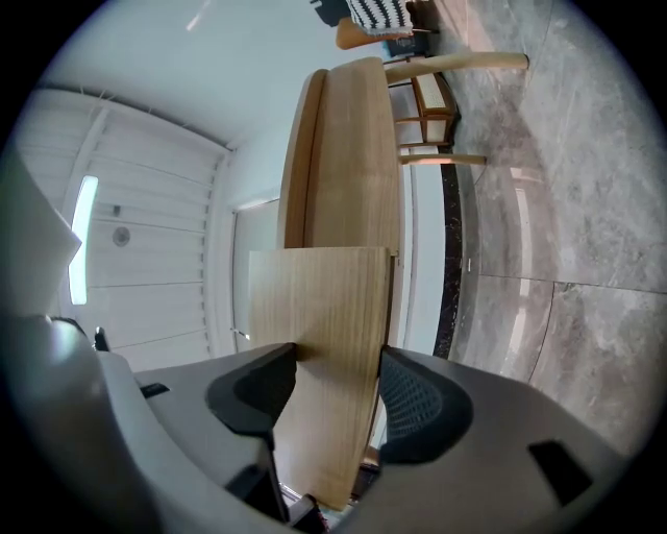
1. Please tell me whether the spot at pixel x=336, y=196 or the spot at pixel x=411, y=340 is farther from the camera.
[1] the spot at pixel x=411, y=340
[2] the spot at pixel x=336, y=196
1
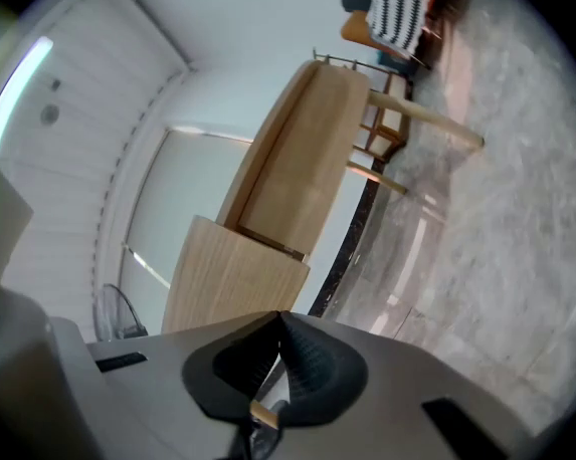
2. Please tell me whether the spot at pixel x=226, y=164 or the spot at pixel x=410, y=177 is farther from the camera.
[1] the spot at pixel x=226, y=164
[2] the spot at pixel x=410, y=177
1
